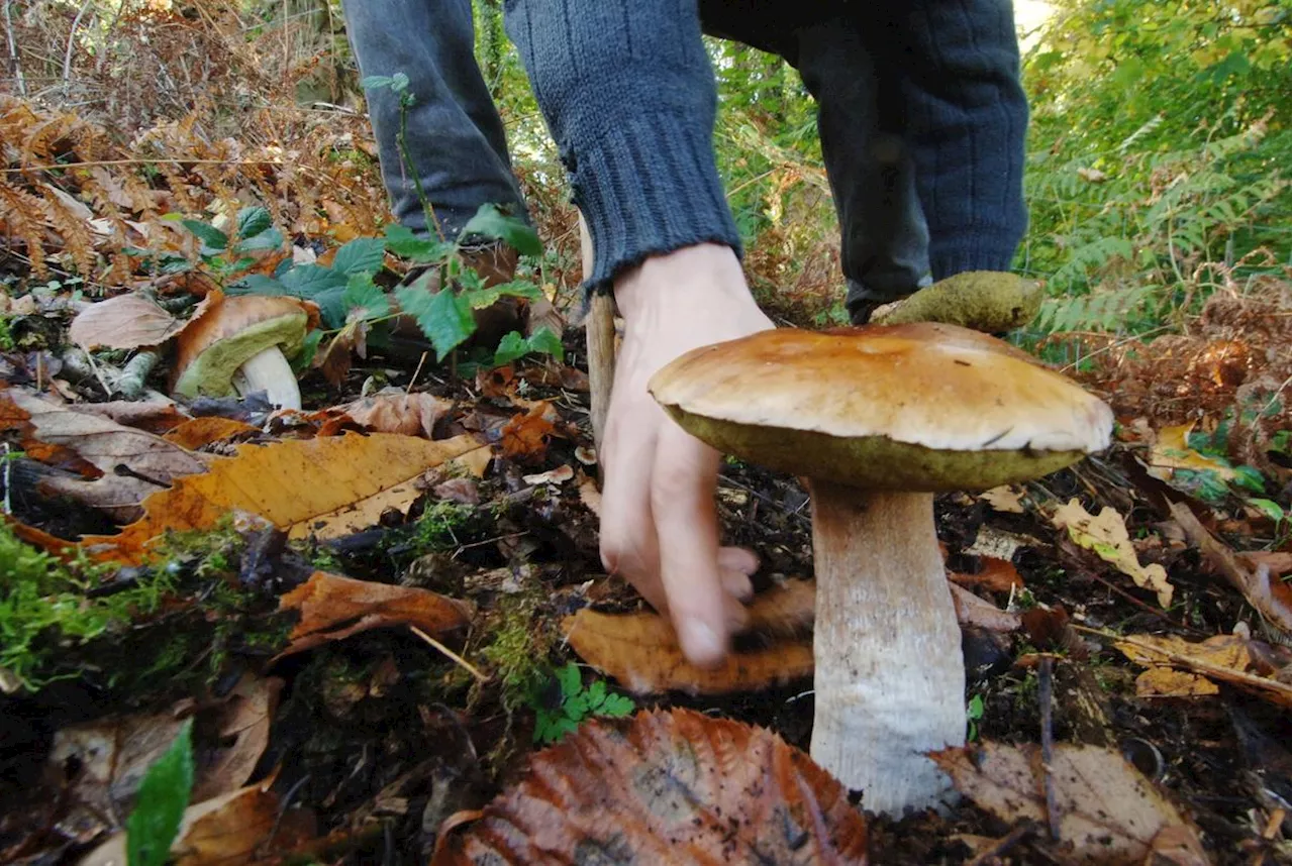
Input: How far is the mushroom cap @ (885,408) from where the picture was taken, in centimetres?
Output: roughly 22.5 cm
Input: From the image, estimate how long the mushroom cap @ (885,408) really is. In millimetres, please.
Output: roughly 126 mm
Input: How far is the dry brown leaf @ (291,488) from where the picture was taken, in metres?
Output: roughly 0.324 m
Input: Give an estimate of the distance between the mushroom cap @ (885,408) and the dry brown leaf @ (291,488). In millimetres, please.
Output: roughly 222 mm
